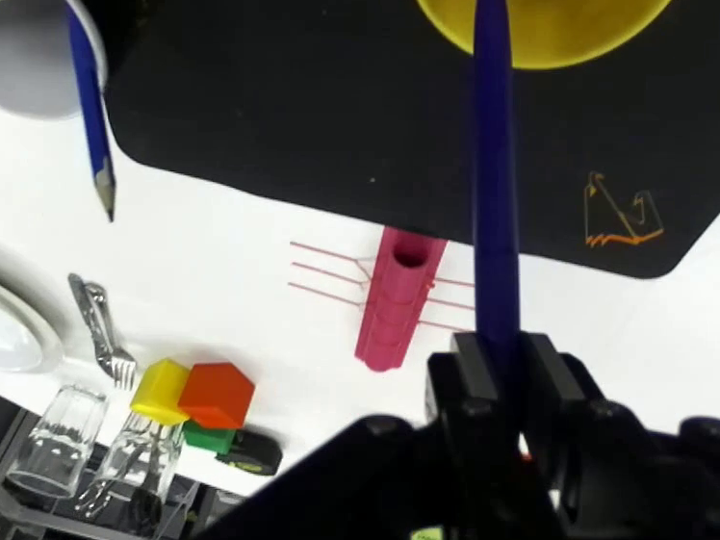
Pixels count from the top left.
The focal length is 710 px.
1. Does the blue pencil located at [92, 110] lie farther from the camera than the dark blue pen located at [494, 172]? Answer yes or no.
Yes.
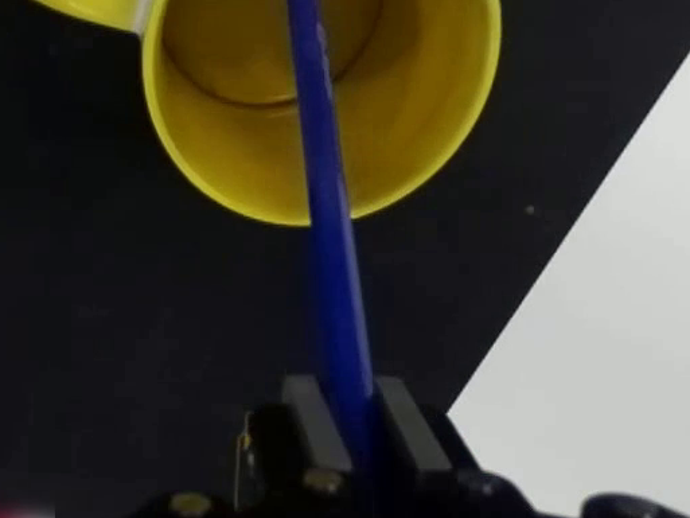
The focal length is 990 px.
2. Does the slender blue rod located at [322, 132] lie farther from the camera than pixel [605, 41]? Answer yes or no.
No.
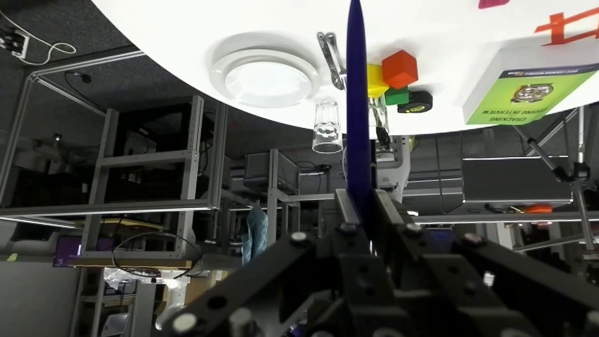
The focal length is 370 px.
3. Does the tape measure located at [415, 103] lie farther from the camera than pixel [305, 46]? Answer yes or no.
Yes.
